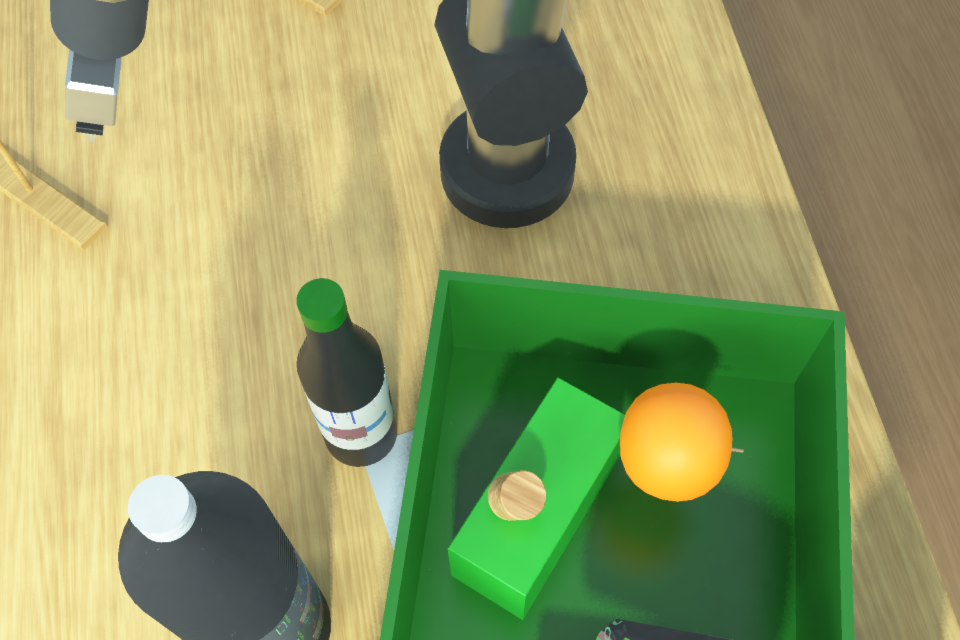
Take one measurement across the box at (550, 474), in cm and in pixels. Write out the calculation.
Actual size: about 16.5 cm
Endpoints: (480, 592), (596, 399)
Apparent size = sqrt((596 - 480)^2 + (592 - 399)^2) = 225 px
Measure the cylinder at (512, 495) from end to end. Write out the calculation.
Actual size: about 3.9 cm
Endpoints: (488, 495), (545, 495)
Apparent size = 545 - 488 = 57 px
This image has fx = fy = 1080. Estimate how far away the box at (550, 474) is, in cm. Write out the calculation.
Distance from the camera = focal length * actual size / apparent size = 1080 * 16.5 / 225 = 79.2 cm
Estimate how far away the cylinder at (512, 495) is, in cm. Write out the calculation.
Distance from the camera = focal length * actual size / apparent size = 1080 * 3.9 / 57 = 73.9 cm
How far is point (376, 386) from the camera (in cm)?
76.1
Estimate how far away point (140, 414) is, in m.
0.892
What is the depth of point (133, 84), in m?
1.048
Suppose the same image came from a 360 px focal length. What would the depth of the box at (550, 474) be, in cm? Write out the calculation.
Distance from the camera = focal length * actual size / apparent size = 360 * 16.5 / 225 = 26.4 cm
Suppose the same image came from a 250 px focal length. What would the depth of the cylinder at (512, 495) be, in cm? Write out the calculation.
Distance from the camera = focal length * actual size / apparent size = 250 * 3.9 / 57 = 17.1 cm
